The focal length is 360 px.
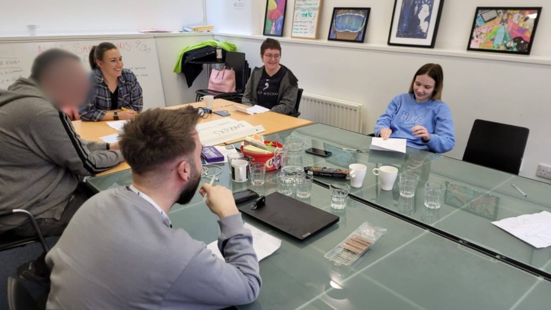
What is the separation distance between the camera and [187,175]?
38.8 inches

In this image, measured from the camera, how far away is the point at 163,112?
0.99 m

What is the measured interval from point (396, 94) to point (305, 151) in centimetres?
161

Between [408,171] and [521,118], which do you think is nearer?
[408,171]

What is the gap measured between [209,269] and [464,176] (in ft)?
4.40

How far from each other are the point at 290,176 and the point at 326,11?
2676 mm

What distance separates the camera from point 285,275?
41.1 inches

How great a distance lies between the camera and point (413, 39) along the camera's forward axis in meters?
3.01

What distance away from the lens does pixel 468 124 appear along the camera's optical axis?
2818 millimetres

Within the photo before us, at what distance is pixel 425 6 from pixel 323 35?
116cm

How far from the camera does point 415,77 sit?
7.83 feet

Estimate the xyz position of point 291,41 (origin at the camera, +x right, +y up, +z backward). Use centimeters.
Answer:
(18, 126, -402)

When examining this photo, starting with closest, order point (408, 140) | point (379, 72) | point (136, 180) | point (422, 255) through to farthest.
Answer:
point (136, 180) → point (422, 255) → point (408, 140) → point (379, 72)

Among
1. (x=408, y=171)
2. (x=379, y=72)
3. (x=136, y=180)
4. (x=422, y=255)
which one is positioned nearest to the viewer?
(x=136, y=180)

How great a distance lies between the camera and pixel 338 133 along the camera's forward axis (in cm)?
233

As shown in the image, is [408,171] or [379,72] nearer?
[408,171]

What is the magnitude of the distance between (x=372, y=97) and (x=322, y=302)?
2770mm

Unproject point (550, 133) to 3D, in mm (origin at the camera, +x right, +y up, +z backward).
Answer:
(1852, 147, -2438)

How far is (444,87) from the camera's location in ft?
9.47

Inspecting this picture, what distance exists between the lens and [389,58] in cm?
319

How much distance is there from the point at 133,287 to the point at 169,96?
4261 millimetres

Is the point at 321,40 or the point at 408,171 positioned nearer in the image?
the point at 408,171

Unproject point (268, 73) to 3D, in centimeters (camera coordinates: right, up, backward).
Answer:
(-6, 73, -323)
